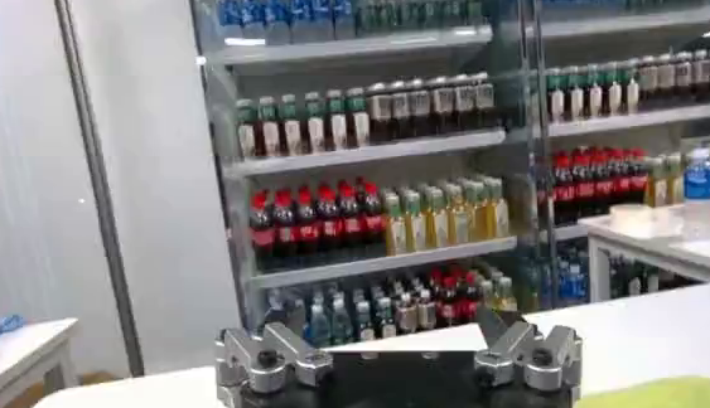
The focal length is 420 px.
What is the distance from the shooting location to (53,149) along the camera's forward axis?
1796mm

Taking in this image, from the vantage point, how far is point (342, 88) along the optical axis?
1.582 metres

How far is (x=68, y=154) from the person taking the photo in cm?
180.4

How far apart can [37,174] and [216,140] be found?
1135 millimetres

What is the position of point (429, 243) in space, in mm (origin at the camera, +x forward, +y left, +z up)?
(1399, -252, -134)

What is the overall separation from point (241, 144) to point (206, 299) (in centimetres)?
91.9

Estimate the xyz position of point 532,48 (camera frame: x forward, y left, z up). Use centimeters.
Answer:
(125.4, -54.2, 47.4)

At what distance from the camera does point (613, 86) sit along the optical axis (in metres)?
1.444

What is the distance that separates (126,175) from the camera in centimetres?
183.5

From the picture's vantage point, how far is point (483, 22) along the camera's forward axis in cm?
139.7

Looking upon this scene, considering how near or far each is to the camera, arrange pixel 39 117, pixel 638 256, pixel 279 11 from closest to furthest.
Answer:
1. pixel 638 256
2. pixel 279 11
3. pixel 39 117

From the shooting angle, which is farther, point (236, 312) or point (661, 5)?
point (236, 312)

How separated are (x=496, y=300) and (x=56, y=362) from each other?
4.074 feet

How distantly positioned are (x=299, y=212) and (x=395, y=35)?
653mm

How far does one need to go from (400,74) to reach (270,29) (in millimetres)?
510

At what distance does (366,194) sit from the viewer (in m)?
1.386

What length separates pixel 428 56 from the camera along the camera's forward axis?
4.896ft

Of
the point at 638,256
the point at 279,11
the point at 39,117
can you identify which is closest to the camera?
the point at 638,256

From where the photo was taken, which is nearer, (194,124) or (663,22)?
(663,22)

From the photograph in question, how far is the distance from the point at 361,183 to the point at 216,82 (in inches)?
22.39

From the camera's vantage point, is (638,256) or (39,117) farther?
(39,117)

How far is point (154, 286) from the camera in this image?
1.890 meters

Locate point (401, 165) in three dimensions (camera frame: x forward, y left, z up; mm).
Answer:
(1683, -190, 155)
